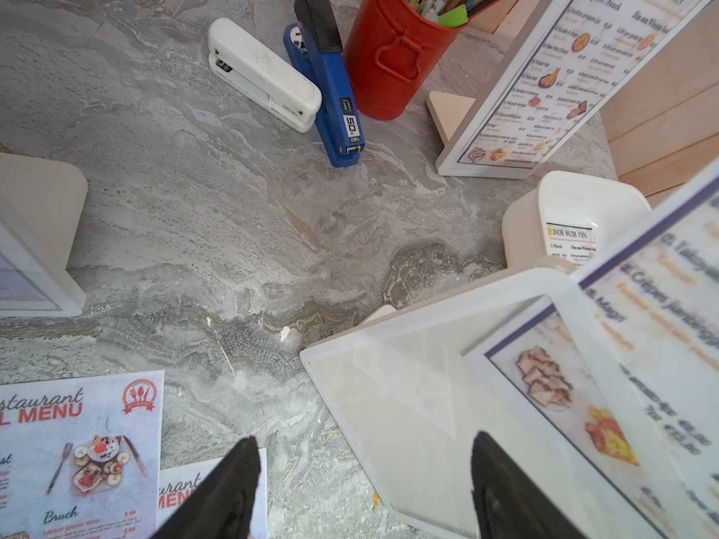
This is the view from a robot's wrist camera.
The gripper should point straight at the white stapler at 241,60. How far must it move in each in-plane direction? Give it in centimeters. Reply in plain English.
10.5 cm to the left and 12.5 cm up.

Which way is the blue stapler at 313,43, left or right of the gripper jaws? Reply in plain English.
Left, as far as I can tell.

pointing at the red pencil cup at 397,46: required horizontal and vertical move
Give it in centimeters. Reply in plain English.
Adjust 2.9 cm to the right and 13.6 cm up.

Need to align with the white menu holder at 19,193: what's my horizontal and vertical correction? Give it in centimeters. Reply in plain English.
23.8 cm to the left and 4.1 cm up, then it's aligned.

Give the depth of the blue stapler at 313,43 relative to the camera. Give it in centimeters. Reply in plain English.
Approximately 28.0 cm.

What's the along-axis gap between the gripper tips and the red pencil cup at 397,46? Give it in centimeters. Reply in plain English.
Approx. 25.8 cm.

